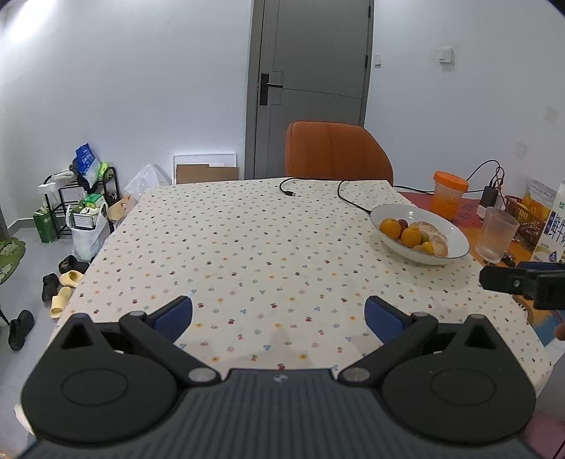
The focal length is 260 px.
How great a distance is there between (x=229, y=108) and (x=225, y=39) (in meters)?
0.508

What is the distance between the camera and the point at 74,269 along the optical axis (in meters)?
1.315

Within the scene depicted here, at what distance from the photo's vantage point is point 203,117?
5.283ft

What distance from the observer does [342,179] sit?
0.915m

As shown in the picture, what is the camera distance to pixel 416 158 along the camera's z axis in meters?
1.267

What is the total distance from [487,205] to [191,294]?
2.682ft

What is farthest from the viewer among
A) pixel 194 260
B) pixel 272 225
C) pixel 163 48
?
pixel 163 48

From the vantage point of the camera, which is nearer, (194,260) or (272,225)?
(194,260)

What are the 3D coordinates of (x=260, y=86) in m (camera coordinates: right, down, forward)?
(-0.134, -0.999, 1.557)

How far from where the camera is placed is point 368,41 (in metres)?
1.461

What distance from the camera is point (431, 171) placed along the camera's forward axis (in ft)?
3.818

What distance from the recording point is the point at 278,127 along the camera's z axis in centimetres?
172.4

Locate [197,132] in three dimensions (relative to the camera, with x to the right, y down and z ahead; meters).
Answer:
(-0.571, -0.710, 1.654)

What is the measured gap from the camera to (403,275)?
1.218 ft

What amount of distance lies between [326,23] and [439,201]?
5.273ft

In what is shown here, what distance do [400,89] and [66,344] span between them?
1735 mm

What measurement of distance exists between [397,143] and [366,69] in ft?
2.239

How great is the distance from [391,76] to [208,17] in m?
1.264

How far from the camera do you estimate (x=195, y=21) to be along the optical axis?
4.073 ft

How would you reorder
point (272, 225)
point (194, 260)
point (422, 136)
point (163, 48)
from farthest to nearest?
point (163, 48) > point (422, 136) > point (272, 225) > point (194, 260)

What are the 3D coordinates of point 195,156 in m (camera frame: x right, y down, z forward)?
(-0.591, -0.549, 1.708)

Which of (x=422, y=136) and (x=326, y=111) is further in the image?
(x=326, y=111)

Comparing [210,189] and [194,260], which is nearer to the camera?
[194,260]
